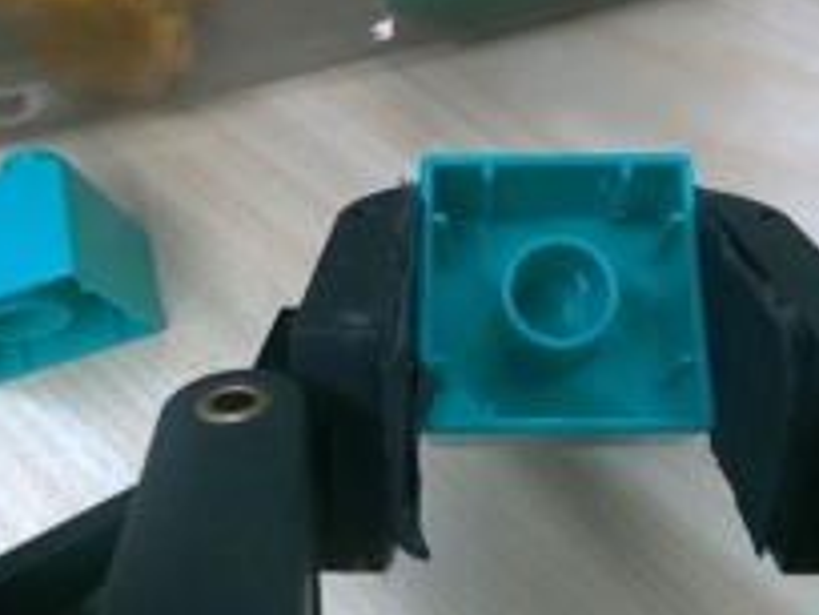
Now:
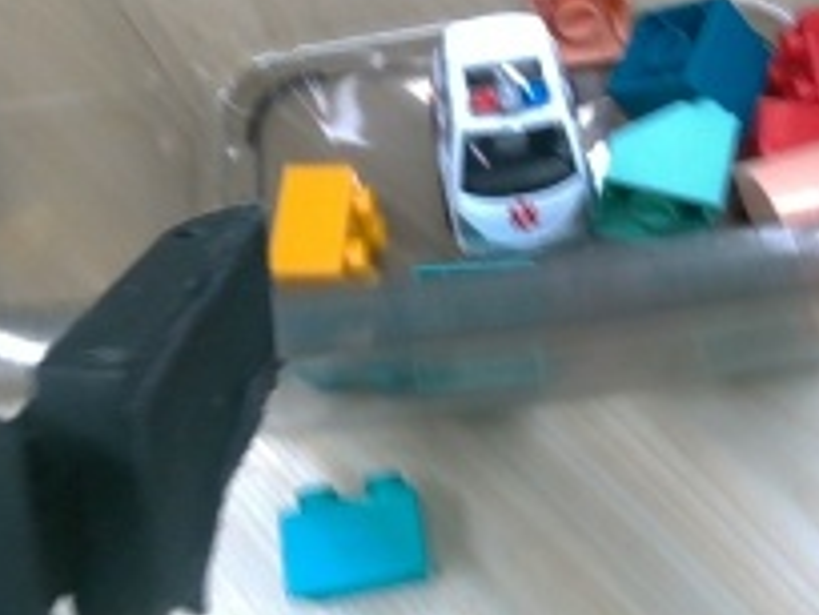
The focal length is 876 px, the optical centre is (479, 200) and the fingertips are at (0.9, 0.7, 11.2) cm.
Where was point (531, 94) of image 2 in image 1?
out of view
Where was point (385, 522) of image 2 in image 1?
[14, 210]
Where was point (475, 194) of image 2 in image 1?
out of view
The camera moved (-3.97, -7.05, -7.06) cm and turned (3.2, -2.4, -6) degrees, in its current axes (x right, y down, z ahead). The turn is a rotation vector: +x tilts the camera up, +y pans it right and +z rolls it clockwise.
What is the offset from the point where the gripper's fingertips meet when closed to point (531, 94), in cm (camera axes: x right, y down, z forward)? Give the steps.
Same point in image 1: out of view, so can't triangulate
Depth by eye ≈ 23.0 cm
Right of the camera = (x − centre x) × depth ÷ focal length = (531 − 479) × 23.0 ÷ 876 = 1.4 cm
Down from the camera = (y − centre y) × depth ÷ focal length = (94 − 200) × 23.0 ÷ 876 = -2.8 cm
From the fingertips = (right, down, depth) − fingertips = (1.4, -2.8, 23.0) − (0.9, 0.7, 11.2) = (0.5, -3.5, 11.8) cm
Between the fingers? no
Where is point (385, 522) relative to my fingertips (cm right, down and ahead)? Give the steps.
Same point in image 1: (14, 210)
Lens distortion: small
Without the rotation = (14, 210) rotated by (-3.2, 2.4, 6) degrees = (59, 212)
Parallax in x = 59 − 385 = -326 px
Pixels from centre = 59 − 479 = -420 px
Depth = (focal length × move right − pixels from centre × move ahead) ÷ parallax = (876 × (-3.97) − (-420) × (-7.06)) ÷ (-326) = (-3477.72 − 2965.2) ÷ (-326) = -6442.92 ÷ (-326) = 19.8 cm
Right of the camera = (x − centre x) × depth ÷ focal length = (385 − 479) × 19.8 ÷ 876 = -2.1 cm
Down from the camera = (y − centre y) × depth ÷ focal length = (522 − 200) × 19.8 ÷ 876 = 7.3 cm
From the fingertips = (right, down, depth) − fingertips = (-2.1, 7.3, 19.8) − (0.9, 0.7, 11.2) = (-3.0, 6.6, 8.6) cm
Between the fingers? no
